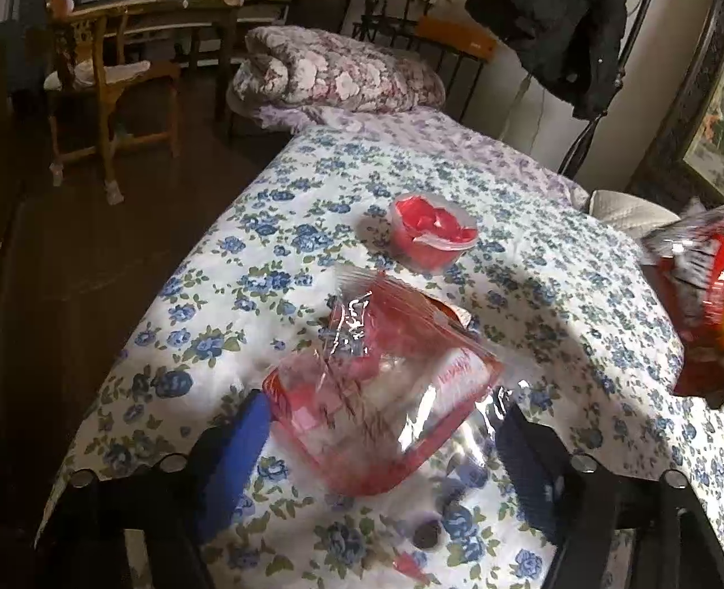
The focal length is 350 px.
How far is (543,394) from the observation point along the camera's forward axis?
0.532 feet

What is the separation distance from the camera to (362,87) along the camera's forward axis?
105.8 cm

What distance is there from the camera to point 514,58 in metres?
1.26

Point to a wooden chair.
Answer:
(107, 81)

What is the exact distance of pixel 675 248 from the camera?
100 mm

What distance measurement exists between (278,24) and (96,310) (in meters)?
3.15

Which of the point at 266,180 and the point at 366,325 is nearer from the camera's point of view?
the point at 366,325

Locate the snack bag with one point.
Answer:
[707,303]

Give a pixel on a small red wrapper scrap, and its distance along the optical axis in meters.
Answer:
(413, 563), 0.096 meters

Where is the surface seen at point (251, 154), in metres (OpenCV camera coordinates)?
(-0.488, -0.609, 1.387)

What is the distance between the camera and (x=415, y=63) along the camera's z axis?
1267mm

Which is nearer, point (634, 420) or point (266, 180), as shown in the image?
point (634, 420)

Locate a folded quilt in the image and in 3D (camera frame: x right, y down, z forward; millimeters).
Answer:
(334, 73), at (-99, -724, 981)

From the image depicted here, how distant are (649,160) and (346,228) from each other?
1286 mm

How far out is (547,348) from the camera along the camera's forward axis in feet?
0.62

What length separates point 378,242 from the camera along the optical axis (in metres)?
0.22

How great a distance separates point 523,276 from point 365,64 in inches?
46.15

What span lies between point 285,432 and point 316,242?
12.1 centimetres

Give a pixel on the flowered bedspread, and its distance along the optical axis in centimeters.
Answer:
(577,303), 23.2 centimeters

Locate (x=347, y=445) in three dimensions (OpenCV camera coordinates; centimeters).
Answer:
(-0.5, 5.3, 11.4)

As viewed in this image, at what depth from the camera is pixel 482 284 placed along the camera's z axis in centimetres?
21.8

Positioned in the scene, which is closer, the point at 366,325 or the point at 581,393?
the point at 366,325
